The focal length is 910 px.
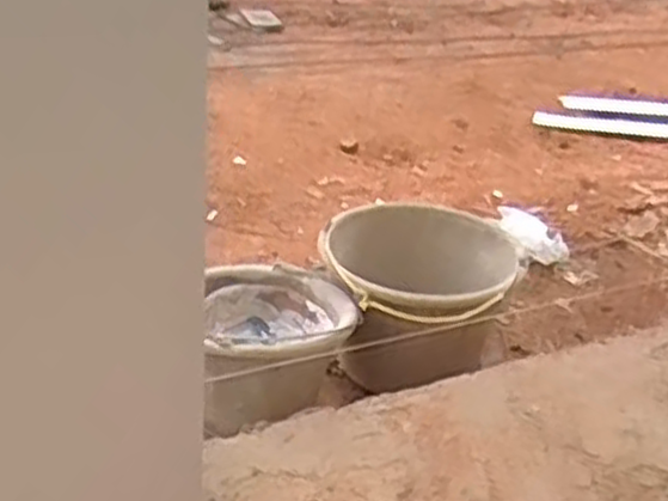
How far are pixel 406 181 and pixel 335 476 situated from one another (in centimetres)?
121.6

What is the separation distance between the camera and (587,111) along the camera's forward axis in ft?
8.630

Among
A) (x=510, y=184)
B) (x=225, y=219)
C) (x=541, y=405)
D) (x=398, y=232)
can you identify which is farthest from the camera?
(x=510, y=184)

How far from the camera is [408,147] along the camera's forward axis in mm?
2260

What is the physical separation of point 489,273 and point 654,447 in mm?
407

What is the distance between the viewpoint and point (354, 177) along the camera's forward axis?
201.9 centimetres

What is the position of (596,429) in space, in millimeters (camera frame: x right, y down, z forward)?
(292, 199, 1019)

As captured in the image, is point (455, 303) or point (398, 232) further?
point (398, 232)

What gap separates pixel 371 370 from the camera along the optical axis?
1257 mm

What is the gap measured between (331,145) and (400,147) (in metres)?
0.196

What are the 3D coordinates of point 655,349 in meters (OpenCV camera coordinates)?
(0.409, 0.126, 1.173)

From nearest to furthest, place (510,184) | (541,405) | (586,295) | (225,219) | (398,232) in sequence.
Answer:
(541,405), (398,232), (586,295), (225,219), (510,184)

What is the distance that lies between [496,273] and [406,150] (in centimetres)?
95.9

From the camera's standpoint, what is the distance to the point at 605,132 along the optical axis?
8.379 ft

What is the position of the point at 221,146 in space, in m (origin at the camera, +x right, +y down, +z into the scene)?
(-0.257, -0.238, 2.087)

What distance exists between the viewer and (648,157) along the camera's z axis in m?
2.345

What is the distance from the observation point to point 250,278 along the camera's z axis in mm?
1254

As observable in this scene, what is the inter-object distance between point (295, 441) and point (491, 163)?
1.355m

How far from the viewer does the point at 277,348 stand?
1.039 m

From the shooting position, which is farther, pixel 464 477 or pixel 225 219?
pixel 225 219

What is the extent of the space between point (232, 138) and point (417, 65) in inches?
37.16

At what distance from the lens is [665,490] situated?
940 millimetres

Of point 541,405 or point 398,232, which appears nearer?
point 541,405
